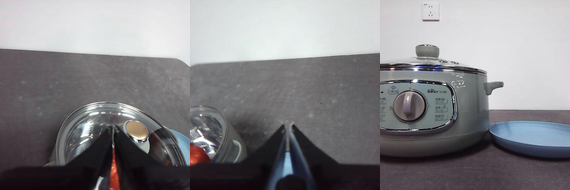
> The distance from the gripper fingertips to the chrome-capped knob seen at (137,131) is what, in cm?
15.9
